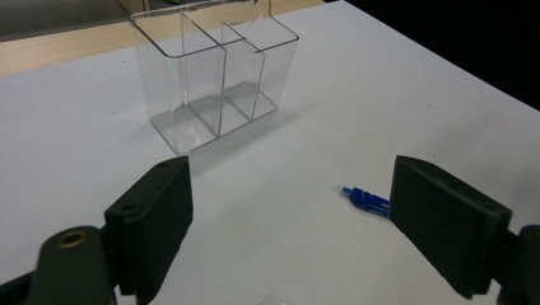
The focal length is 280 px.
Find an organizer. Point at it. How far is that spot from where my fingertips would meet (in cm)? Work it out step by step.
Where the fingertips would meet: pixel (293, 171), depth ≈ 11.4 cm
Organizer: pixel (214, 47), depth ≈ 18.5 cm
Ahead = object depth − fingertip depth = 18.5 − 11.4 = 7.1 cm
Right of the fingertips ≈ -4.7 cm
Down from the fingertips ≈ -7.8 cm
Distance = √(ahead² + right² + down²) = √(7.1² + (-4.7)² + (-7.8)²) = 11.5 cm
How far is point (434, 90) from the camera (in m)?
0.401
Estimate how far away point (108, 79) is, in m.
0.292
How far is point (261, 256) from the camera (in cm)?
20.4
